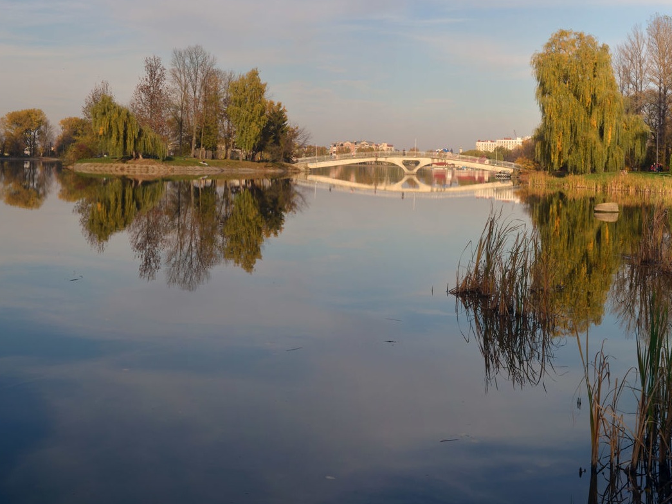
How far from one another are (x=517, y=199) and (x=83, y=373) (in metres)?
24.1

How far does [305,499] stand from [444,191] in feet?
111

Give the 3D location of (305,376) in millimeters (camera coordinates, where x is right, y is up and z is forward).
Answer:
(-246, -1018, 5865)

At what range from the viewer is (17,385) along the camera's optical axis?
5384mm

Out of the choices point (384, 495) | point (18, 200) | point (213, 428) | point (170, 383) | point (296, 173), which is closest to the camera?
point (384, 495)

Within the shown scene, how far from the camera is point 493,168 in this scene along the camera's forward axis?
206ft

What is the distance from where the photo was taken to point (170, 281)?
31.9 feet

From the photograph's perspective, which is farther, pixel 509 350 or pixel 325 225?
pixel 325 225

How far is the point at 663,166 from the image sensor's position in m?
42.2

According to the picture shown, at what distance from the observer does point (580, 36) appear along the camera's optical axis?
3517 cm

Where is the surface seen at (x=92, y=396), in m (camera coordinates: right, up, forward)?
(-1.74, -1.03, 5.19)

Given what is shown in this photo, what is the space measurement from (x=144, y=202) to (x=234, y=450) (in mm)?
18890

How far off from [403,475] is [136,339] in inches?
137

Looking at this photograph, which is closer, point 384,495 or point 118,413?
point 384,495

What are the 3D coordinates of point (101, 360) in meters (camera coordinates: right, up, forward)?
(-1.96, -0.91, 6.04)

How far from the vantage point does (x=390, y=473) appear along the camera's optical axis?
414cm

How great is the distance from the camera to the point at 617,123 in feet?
114

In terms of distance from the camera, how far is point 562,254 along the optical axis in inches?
495

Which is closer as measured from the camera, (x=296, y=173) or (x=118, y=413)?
(x=118, y=413)

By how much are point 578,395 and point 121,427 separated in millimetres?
3418

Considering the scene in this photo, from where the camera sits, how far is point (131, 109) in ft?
199

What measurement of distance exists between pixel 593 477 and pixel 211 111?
59064 millimetres

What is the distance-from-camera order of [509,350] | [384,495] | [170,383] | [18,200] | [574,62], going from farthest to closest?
[574,62], [18,200], [509,350], [170,383], [384,495]
